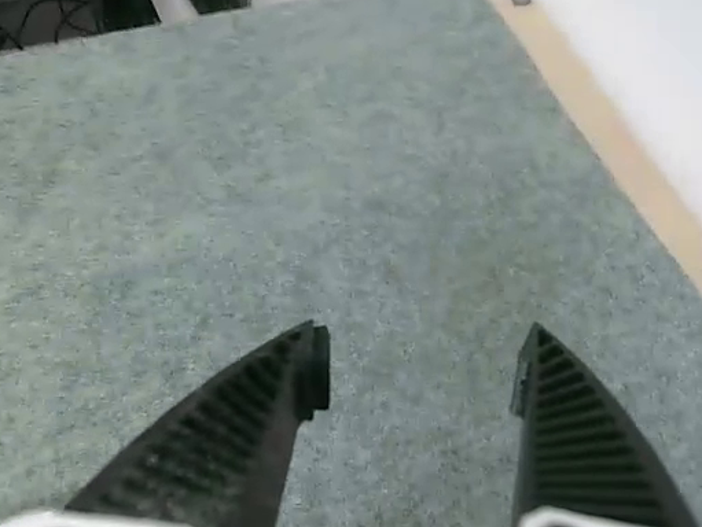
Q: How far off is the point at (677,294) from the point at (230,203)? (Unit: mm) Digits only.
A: 260
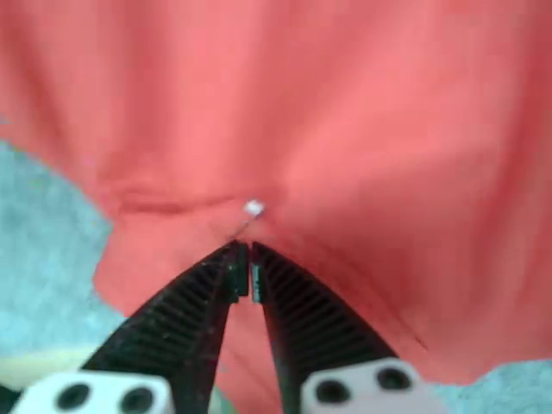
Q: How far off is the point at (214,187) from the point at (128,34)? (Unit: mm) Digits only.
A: 49
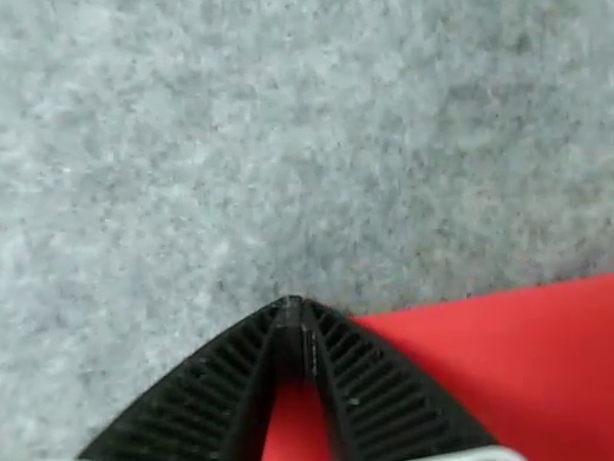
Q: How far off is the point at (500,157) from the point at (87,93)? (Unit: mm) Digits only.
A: 96
